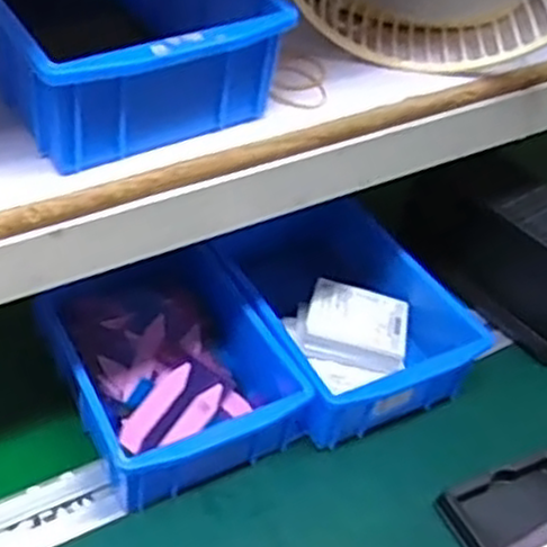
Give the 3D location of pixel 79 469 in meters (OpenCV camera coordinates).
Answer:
(-0.127, 0.127, 0.532)

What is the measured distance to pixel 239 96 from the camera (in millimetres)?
417

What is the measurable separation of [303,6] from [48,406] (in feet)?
1.030

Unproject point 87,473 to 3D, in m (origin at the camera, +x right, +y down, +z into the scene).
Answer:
(-0.121, 0.129, 0.531)

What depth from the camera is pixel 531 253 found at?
62.3 centimetres

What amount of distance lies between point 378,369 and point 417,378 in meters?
0.058

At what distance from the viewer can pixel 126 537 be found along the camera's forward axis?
0.512 meters

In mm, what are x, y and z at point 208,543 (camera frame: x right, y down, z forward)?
(-41, 162, 507)

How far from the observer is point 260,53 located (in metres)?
0.407

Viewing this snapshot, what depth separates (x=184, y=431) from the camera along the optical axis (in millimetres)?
548

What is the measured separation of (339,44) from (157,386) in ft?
0.836

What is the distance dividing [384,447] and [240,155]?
255mm

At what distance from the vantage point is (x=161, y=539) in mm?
511

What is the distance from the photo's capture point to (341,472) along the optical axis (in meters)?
0.568

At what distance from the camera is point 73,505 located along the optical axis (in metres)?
0.519

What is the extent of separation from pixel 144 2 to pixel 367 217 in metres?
0.247

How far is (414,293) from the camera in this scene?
0.633 metres
